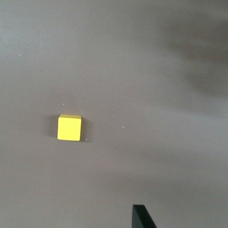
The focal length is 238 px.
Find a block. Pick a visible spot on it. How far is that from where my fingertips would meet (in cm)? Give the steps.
Where the fingertips would meet: pixel (64, 210), depth ≈ 16.4 cm
Block: pixel (69, 127), depth ≈ 52.0 cm
Forward = object depth − fingertip depth = 52.0 − 16.4 = 35.6 cm
Right of the fingertips ≈ -1.3 cm
Down from the fingertips ≈ -5.2 cm
Straight-line distance = √(forward² + right² + down²) = √(35.6² + (-1.3)² + (-5.2)²) = 36.0 cm
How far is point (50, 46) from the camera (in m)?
0.535
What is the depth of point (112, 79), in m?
0.545
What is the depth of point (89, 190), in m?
0.599
